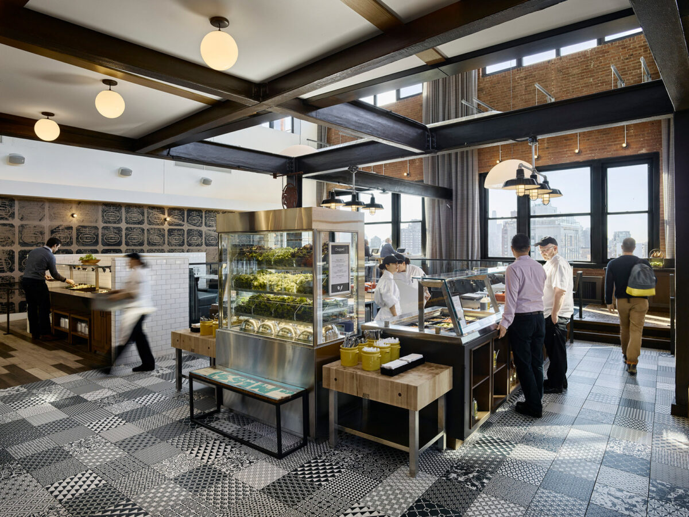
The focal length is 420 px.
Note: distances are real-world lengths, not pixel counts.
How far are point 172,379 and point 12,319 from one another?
244 inches

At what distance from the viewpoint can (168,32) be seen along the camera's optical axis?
9.04 ft

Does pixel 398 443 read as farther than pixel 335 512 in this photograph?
Yes

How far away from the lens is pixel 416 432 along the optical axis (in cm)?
294

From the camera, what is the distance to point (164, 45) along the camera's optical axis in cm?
292

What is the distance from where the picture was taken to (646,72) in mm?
6617

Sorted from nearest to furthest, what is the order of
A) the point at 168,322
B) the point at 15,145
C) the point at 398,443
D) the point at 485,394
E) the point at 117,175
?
the point at 398,443 < the point at 485,394 < the point at 168,322 < the point at 15,145 < the point at 117,175

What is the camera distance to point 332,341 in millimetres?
3707

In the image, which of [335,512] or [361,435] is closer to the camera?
[335,512]

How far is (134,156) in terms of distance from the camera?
976cm

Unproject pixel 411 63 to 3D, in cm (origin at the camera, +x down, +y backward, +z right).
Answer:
(-158, -337, 55)

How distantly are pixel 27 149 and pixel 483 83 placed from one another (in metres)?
10.5

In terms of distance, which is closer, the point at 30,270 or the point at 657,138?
the point at 30,270

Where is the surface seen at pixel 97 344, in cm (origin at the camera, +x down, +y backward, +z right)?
(130, -625, -372)

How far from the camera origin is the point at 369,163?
591cm

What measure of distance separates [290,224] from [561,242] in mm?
8452

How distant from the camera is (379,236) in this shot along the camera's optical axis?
44.3 ft

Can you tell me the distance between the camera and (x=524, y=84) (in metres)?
10.1

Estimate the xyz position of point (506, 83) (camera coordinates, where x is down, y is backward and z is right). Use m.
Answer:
(-4.39, -10.40, 4.04)

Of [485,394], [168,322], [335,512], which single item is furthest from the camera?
[168,322]

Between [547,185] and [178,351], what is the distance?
509cm

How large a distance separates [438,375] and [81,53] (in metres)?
3.30

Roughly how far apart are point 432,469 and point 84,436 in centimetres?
293
